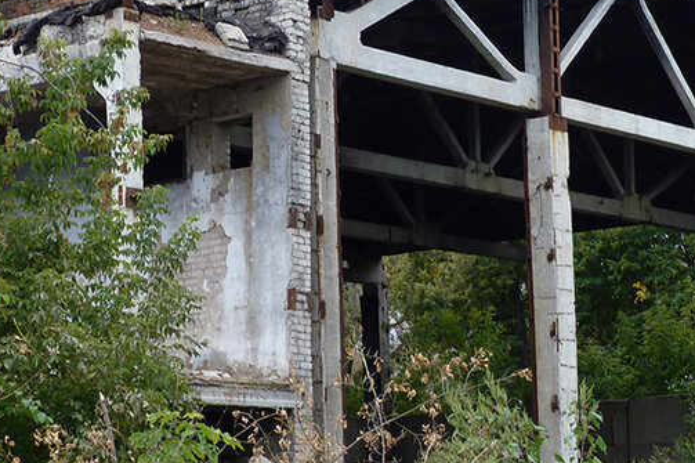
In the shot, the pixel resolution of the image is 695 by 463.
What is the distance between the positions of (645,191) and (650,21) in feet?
20.3

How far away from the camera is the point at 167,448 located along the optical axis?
213 inches

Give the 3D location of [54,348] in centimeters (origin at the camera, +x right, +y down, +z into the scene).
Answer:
(-185, 75, 945)

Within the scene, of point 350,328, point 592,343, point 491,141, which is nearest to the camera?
point 350,328

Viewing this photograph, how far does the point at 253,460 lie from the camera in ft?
40.9

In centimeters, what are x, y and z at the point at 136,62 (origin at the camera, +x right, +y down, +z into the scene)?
(-179, -144, 1269)

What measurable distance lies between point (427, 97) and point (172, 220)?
4.22 m

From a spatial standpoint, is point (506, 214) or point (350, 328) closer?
point (350, 328)

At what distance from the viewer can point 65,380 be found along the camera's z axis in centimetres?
960

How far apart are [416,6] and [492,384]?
25.2 feet

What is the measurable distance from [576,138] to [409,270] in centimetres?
1233

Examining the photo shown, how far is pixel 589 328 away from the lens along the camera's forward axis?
31.0m

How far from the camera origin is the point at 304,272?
1370 centimetres

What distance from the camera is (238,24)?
561 inches

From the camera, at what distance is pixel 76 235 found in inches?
487

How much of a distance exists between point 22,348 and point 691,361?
60.1ft

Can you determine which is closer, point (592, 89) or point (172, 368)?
point (172, 368)

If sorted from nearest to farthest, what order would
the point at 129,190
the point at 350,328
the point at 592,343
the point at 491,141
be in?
the point at 129,190, the point at 350,328, the point at 491,141, the point at 592,343

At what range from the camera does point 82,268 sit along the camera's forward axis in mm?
9975

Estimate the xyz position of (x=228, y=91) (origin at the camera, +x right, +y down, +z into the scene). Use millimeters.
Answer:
(-1154, -1371, 14502)

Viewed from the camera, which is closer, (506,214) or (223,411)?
(223,411)

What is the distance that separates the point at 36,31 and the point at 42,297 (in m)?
3.90

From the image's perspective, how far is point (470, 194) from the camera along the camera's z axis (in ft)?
70.2
